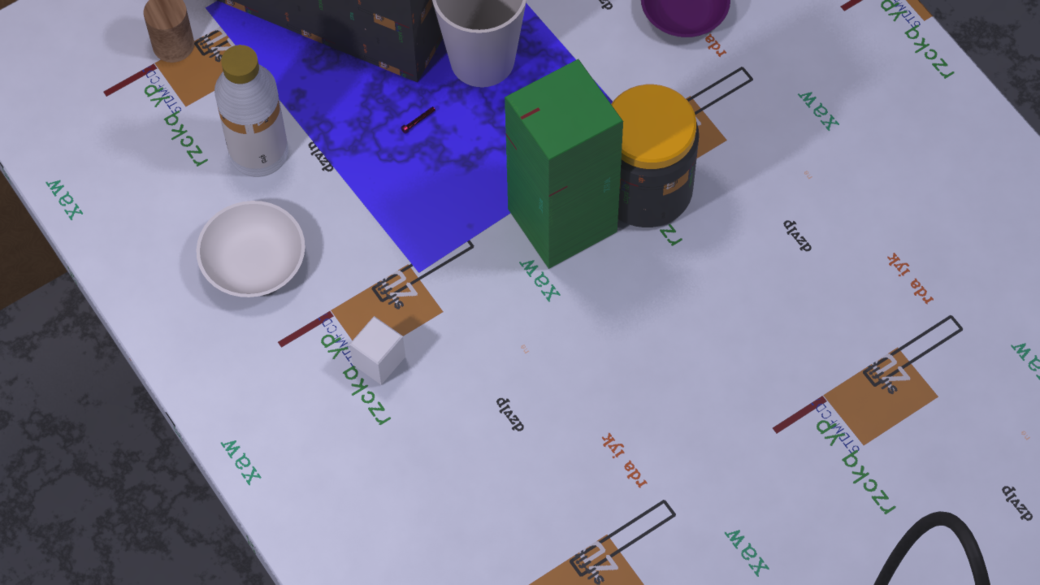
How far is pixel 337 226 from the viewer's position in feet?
6.88

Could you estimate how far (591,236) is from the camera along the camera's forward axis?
2.07 m

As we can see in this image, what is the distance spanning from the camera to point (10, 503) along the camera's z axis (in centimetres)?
294.7

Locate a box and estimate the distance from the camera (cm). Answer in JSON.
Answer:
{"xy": [563, 162], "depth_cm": 192.4}

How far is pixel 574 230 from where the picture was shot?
2.04 metres

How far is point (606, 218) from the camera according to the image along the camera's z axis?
6.748ft

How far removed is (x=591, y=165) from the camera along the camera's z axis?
195.5 cm

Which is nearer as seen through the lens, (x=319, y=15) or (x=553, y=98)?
(x=553, y=98)

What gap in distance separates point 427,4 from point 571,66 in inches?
8.03

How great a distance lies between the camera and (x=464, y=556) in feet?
6.44

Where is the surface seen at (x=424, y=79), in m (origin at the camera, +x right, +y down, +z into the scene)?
(-0.085, -0.190, 2.162)

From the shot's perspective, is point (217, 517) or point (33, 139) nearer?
point (33, 139)

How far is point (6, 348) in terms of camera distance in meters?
3.04

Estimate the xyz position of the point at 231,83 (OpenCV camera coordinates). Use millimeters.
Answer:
(-239, -173, 2007)

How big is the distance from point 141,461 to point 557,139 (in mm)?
1210

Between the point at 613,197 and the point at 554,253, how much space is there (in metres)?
0.07

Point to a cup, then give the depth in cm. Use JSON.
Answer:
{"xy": [483, 47], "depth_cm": 208.2}

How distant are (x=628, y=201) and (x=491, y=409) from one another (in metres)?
0.21

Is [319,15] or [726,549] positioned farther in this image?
[319,15]
